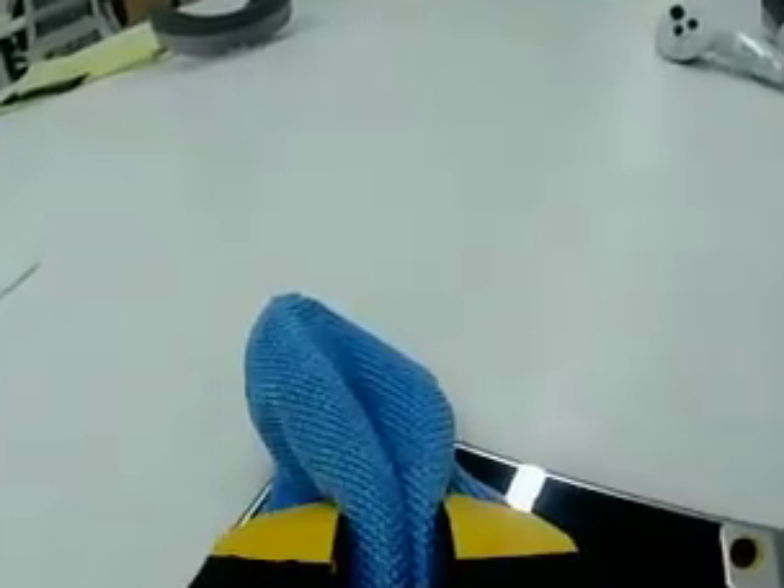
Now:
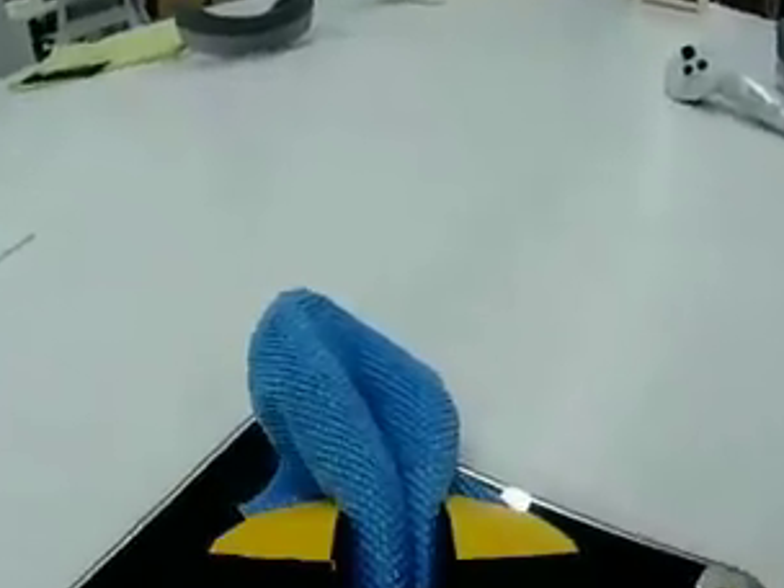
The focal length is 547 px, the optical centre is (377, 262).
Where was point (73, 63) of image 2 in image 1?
[51, 79]
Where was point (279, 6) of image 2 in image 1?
[256, 0]
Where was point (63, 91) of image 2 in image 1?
[43, 109]
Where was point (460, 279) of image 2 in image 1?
[478, 269]
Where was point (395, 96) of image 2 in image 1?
[384, 82]
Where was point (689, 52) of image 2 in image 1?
[679, 13]
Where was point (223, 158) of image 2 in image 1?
[216, 164]
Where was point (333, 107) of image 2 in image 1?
[322, 99]
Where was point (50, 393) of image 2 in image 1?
[72, 431]
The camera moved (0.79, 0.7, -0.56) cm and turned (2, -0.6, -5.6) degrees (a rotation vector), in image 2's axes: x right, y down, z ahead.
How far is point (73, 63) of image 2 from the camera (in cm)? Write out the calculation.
In image 1: (51, 79)
Lens distortion: too large to triangulate
Depth by eye: about 60.8 cm
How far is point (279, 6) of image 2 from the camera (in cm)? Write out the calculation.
In image 1: (256, 0)
Lens distortion: too large to triangulate
Depth by eye: about 57.1 cm
